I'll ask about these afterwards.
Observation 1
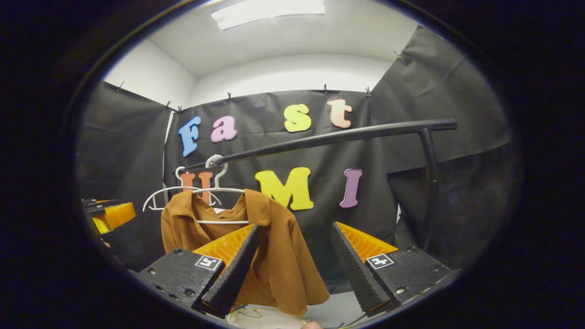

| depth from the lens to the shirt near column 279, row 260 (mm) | 312 |
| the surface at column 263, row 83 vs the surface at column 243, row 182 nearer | surface at column 243, row 182 |
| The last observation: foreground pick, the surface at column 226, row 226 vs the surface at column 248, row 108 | surface at column 226, row 226 |
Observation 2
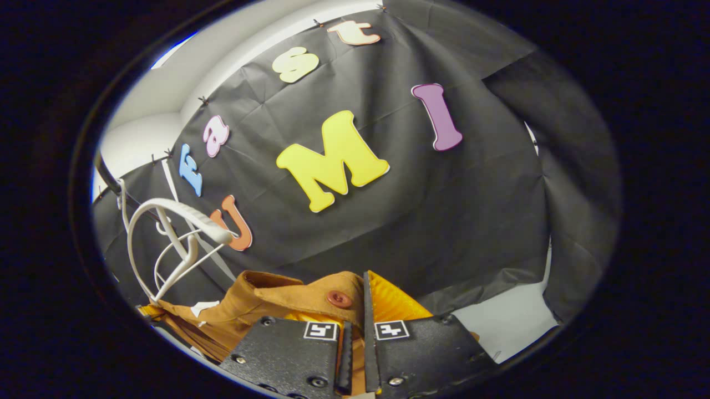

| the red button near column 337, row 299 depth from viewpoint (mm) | 95 |
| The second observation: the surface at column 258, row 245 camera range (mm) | 740 |
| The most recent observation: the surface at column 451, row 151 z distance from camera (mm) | 562 |
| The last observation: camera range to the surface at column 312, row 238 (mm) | 693 |
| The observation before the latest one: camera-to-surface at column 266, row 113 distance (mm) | 1032 |
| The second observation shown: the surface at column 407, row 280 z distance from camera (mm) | 744 |
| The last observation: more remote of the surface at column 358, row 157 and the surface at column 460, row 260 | surface at column 460, row 260 |
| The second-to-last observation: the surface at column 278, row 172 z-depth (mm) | 938 |
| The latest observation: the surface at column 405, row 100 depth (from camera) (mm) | 528 |
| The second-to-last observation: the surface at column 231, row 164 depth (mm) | 930 |
